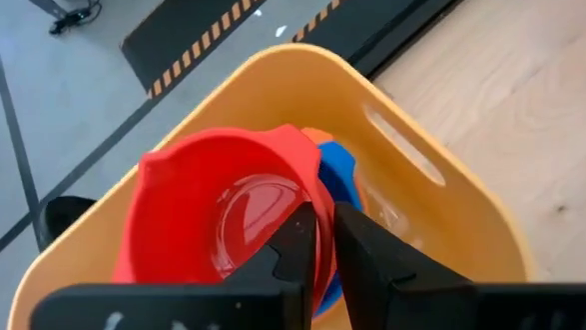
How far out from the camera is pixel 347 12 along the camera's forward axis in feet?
0.69

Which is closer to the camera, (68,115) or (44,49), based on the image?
(68,115)

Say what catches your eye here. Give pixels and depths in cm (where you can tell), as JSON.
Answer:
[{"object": "red measuring cup", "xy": [216, 211], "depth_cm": 13.6}, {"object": "yellow-orange basket", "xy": [426, 181]}, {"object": "blue cup", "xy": [340, 171], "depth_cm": 13.3}]

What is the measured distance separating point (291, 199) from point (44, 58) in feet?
8.05

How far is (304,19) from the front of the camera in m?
1.32

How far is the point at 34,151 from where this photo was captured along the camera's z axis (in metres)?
1.72

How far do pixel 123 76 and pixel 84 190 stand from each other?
1.930 feet

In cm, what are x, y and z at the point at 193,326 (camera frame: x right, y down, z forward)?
(-1.1, 1.8, 3.6)

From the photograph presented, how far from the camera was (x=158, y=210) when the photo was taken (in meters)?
0.12

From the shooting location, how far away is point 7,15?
2.30 m

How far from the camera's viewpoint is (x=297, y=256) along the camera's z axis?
6.8cm

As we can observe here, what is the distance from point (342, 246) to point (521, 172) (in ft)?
0.41

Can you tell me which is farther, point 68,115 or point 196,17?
point 68,115

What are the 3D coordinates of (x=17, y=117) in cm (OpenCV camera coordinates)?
(-159.0, -27.4, 186.9)

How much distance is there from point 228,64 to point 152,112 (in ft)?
1.37

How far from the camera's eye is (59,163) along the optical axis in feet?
5.28

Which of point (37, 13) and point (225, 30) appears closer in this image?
point (225, 30)

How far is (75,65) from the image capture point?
5.929ft
